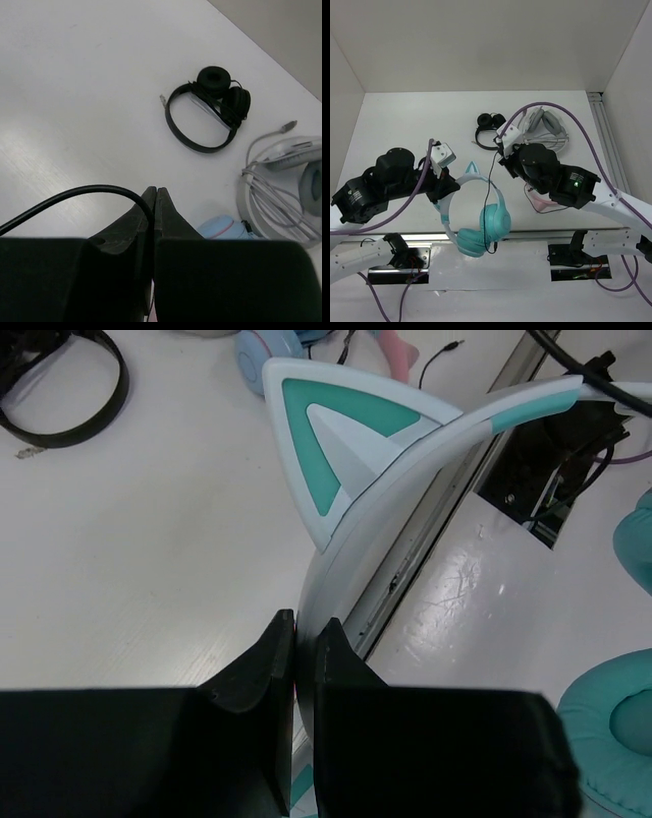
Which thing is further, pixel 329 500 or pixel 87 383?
pixel 87 383

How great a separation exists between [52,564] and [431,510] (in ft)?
1.388

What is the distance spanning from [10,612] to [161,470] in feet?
0.678

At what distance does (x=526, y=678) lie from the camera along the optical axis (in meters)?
0.458

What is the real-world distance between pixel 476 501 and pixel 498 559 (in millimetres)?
77

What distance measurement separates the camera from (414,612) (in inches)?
17.87

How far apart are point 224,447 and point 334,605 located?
0.393m

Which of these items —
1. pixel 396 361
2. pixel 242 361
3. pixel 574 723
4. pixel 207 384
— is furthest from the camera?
pixel 396 361

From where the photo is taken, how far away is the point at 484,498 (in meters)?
0.496

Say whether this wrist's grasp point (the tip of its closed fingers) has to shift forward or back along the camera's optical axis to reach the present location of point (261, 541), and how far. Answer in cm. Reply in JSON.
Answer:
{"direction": "forward", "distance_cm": 29.7}

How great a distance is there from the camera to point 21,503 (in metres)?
0.413

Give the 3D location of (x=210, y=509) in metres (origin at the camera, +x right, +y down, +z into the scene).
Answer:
(-0.128, -0.076, 0.444)

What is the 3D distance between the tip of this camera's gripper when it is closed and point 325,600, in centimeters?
3.1

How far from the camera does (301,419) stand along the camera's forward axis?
10.5cm

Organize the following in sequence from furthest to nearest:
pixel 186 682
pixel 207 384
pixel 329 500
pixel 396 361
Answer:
pixel 396 361, pixel 207 384, pixel 186 682, pixel 329 500

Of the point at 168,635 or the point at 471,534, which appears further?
the point at 471,534

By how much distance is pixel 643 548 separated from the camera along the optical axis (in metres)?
0.138

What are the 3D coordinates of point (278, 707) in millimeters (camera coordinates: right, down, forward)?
(-8, 23, 72)

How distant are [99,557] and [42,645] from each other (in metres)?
0.101

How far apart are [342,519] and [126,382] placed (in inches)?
17.75

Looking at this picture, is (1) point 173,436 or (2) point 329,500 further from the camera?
(1) point 173,436

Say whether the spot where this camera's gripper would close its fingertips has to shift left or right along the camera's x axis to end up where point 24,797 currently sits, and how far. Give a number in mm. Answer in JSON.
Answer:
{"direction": "left", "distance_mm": 17}

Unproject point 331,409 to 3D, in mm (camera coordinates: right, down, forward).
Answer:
(1, -44, 104)

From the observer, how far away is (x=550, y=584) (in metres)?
0.488

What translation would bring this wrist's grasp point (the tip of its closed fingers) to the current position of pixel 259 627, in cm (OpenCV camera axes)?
(-6.5, 3.6, 27.8)

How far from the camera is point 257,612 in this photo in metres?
0.430

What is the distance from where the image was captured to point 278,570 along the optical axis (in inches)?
17.43
